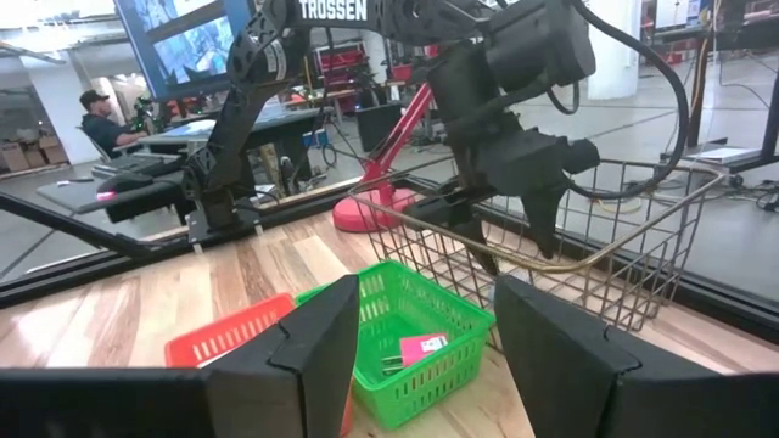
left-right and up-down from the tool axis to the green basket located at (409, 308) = 0.01 m to the right, 0.16 m down
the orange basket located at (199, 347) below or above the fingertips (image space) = below
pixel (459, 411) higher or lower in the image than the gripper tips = lower
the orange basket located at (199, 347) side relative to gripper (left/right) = left
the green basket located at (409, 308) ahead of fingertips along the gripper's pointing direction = 0.24 m
